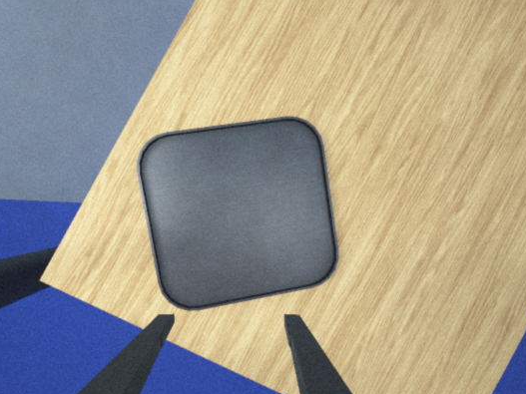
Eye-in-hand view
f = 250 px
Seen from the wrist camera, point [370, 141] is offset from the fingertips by 0.210 meters to the right.
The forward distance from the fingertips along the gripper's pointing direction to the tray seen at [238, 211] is 0.287 meters.
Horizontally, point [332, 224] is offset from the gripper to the right.
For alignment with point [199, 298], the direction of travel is left.
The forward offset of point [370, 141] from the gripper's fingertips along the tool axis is 0.330 meters.
